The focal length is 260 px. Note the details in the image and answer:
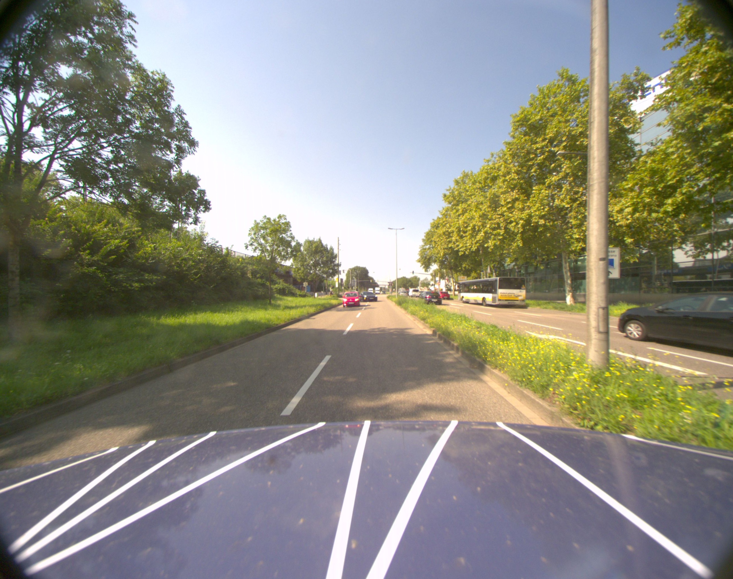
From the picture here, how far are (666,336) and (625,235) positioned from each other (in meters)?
13.9

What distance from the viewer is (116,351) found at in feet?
22.1

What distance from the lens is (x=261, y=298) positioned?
947 inches

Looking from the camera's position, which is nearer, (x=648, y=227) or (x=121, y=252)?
(x=121, y=252)

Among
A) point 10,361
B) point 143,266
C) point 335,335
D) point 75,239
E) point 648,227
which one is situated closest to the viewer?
point 10,361

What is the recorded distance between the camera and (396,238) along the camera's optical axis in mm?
36422

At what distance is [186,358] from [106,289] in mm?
7171

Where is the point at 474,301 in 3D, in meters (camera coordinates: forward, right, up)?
(27.36, 11.31, -0.95)

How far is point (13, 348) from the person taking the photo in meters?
5.98

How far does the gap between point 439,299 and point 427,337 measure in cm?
1600

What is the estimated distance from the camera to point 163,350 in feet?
21.5

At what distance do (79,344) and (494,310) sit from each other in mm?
22473

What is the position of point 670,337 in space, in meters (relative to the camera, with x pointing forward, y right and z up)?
(6.63, 7.80, -1.17)

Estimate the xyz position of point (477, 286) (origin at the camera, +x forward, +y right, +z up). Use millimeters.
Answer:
(28210, 12017, 649)

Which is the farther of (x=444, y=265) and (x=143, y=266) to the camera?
(x=444, y=265)

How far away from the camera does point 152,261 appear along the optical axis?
1310cm

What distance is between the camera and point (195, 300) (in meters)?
15.5

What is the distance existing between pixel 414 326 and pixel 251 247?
16.3 m

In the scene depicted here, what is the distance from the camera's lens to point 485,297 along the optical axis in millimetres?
24729

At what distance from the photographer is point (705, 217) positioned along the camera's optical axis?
1021 cm

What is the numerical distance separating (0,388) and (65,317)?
23.0ft

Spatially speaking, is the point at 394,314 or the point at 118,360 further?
the point at 394,314

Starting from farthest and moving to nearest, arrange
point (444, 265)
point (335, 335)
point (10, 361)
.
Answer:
point (444, 265) > point (335, 335) > point (10, 361)
